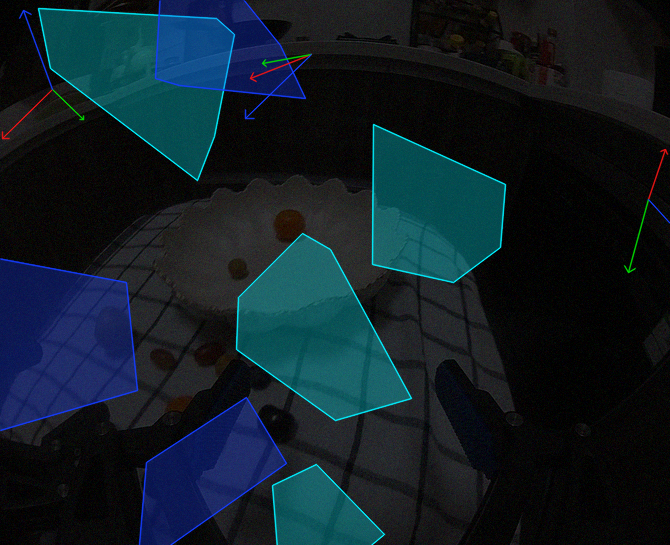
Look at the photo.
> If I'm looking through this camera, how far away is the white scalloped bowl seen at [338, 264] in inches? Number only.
13.3
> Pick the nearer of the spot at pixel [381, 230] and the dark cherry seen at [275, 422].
dark cherry seen at [275, 422]
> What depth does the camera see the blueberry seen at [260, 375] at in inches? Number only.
8.2
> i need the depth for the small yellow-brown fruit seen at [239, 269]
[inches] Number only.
11.9
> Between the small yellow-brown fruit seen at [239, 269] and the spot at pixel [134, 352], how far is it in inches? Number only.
6.1
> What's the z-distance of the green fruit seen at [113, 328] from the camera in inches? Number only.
8.0
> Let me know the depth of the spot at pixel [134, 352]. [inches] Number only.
8.8
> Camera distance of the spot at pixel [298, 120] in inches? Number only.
25.4
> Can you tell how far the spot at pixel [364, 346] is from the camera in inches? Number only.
9.6
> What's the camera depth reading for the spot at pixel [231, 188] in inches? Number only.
31.3
